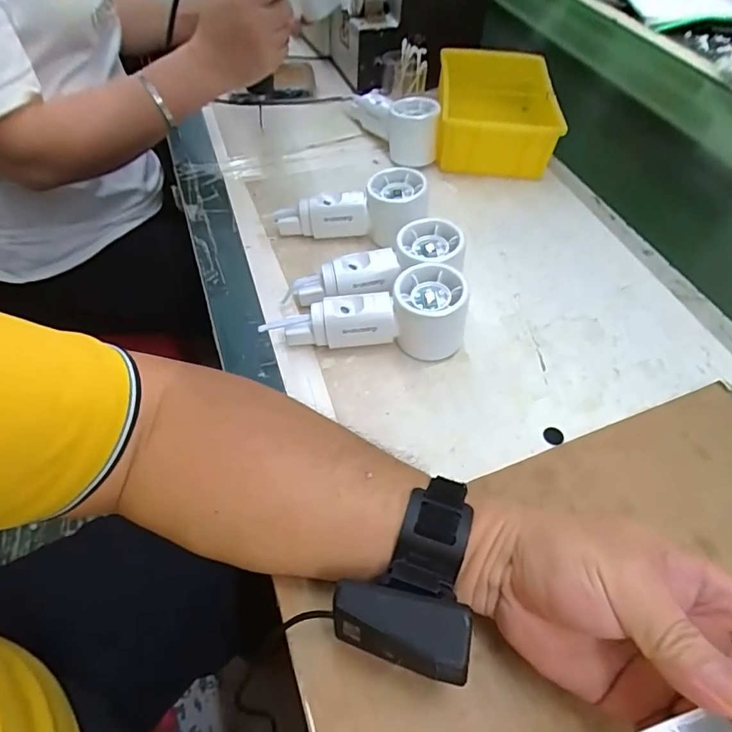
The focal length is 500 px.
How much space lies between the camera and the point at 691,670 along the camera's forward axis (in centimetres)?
19.6

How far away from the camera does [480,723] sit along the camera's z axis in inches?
10.35

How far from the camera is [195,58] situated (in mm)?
554

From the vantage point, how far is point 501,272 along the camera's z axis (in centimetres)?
48.3

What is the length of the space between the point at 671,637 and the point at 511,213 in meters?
0.460

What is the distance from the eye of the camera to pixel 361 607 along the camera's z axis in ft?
0.816

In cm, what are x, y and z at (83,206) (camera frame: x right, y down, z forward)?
(-35.9, -20.3, 63.7)

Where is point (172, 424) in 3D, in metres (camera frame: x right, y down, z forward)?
(-0.110, 0.033, 0.283)

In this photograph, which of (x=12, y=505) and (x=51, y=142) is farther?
(x=51, y=142)

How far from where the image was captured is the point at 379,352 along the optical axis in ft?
1.373

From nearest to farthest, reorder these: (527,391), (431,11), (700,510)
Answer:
(700,510) < (527,391) < (431,11)

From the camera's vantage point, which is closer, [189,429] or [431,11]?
[189,429]

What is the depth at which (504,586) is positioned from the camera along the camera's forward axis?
0.840ft

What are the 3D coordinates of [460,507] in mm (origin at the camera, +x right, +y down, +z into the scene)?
(51, 77, 271)

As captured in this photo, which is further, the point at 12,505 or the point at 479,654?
the point at 479,654

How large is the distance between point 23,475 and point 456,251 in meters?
0.328

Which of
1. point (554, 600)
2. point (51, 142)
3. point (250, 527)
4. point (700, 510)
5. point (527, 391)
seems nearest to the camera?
point (554, 600)

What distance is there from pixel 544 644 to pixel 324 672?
0.120 metres

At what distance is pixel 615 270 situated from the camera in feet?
1.652

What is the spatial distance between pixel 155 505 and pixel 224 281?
252mm

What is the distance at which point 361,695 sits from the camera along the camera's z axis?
27.0 centimetres

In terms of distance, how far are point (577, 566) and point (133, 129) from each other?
0.602m

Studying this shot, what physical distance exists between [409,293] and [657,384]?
0.216 meters
